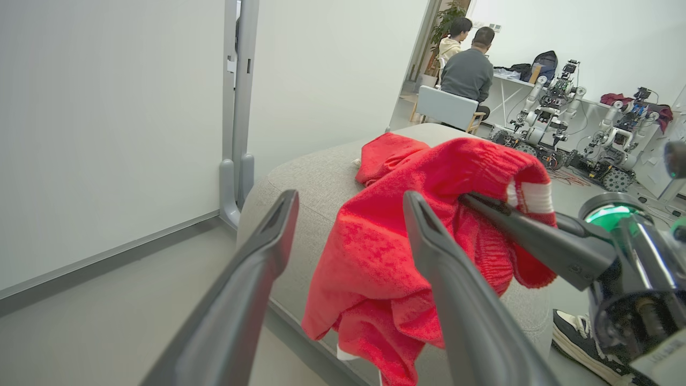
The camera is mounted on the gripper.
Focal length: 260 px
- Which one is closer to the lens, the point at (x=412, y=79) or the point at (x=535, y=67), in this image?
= point at (x=535, y=67)
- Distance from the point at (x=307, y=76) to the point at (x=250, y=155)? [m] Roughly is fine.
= 0.3
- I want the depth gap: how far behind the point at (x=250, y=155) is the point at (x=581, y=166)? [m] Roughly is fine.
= 2.0
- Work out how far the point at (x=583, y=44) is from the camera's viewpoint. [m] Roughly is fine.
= 3.0
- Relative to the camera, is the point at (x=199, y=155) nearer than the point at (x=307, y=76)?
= yes
